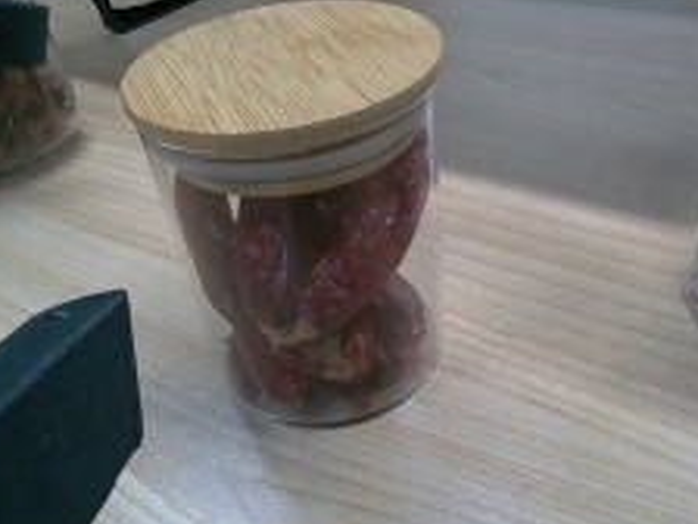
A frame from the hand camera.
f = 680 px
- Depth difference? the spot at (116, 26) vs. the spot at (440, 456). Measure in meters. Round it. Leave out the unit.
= 0.32
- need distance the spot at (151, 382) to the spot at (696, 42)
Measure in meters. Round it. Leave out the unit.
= 0.34
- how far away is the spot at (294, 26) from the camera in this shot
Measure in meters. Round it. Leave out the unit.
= 0.17
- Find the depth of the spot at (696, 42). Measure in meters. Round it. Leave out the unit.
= 0.37
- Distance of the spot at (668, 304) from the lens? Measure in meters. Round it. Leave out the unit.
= 0.21
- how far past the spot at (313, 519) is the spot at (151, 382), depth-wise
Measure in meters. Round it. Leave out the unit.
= 0.05
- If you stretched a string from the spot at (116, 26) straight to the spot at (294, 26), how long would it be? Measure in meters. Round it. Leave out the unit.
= 0.37
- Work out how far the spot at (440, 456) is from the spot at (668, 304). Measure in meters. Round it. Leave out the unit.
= 0.09
